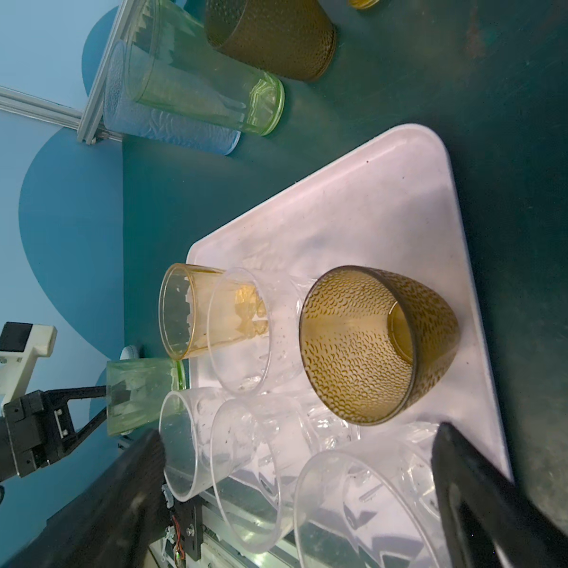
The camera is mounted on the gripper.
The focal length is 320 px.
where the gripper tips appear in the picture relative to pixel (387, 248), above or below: below
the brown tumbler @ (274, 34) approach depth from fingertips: 23 centimeters
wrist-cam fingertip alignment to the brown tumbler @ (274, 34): 1 centimeter left, 12 centimeters up
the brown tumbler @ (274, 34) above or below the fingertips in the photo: above
